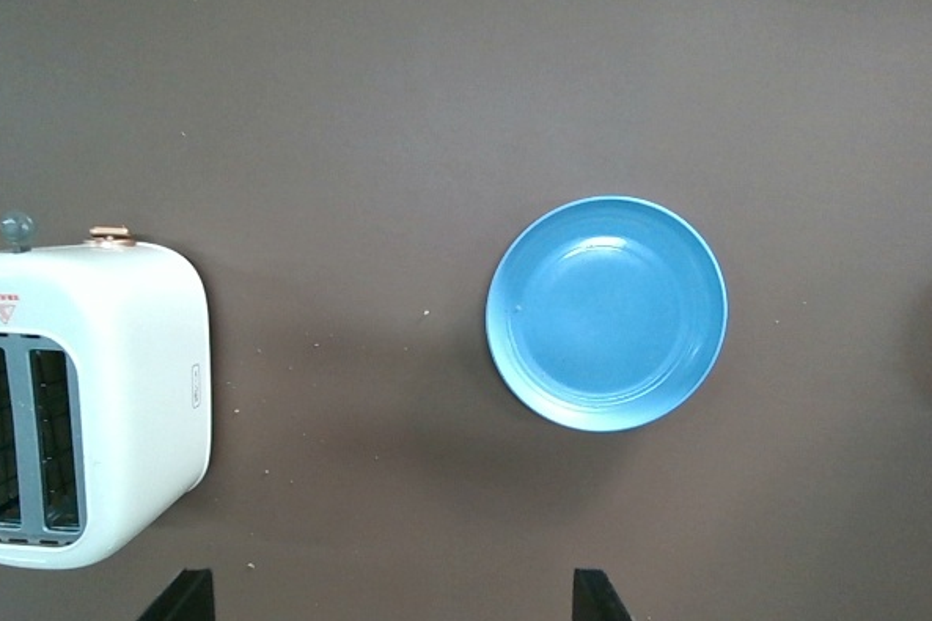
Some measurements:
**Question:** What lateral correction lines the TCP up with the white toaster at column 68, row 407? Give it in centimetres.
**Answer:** Left: 25.3 centimetres

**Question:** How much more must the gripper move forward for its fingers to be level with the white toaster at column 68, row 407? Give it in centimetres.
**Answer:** 27.0 centimetres

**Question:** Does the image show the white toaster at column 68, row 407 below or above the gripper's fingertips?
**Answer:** Above

